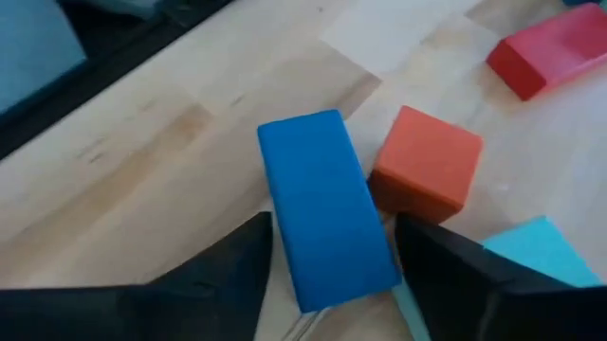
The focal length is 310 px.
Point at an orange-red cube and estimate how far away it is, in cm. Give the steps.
Position in the image: (428, 170)
Endpoints: (379, 152), (469, 188)
Apparent size = √((469 − 379)² + (188 − 152)²) = 97 px
True size ≈ 2.9 cm
Depth = focal length × true size / apparent size = 310 × 2.9 / 97 = 9.3 cm
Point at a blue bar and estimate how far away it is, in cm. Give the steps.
Position in the image: (326, 223)
Endpoints: (297, 117), (351, 298)
Apparent size = √((351 − 297)² + (298 − 117)²) = 189 px
True size ≈ 5.6 cm
Depth = focal length × true size / apparent size = 310 × 5.6 / 189 = 9.2 cm
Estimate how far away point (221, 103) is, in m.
0.137
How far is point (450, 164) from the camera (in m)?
0.097
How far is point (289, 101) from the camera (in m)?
0.139
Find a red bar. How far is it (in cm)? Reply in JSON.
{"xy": [560, 47], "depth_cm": 13.9}
